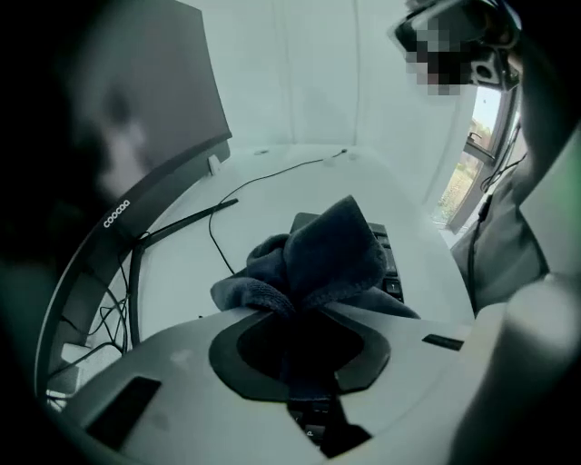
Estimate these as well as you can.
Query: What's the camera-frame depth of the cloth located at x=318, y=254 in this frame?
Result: 98 mm
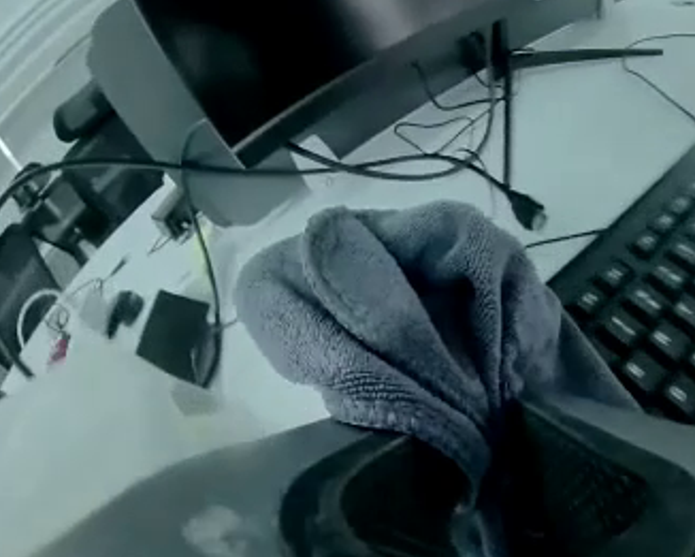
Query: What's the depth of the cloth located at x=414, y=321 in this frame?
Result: 90 mm
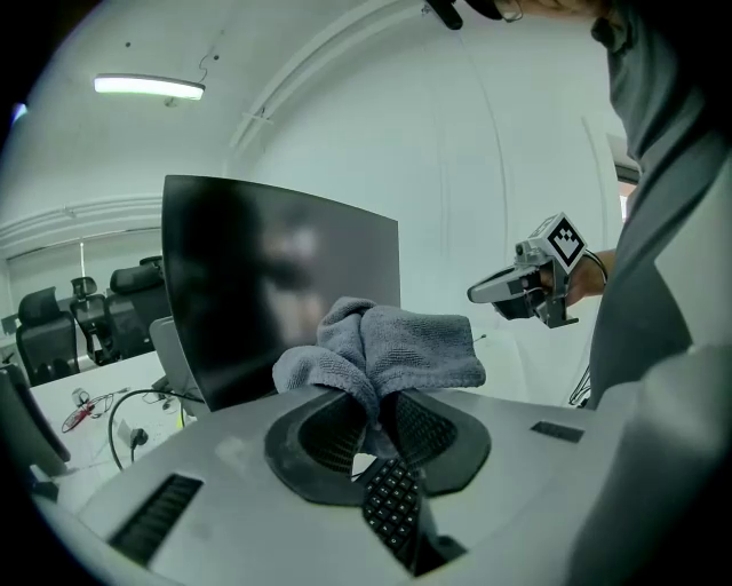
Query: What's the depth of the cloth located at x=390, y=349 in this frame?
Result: 100 mm
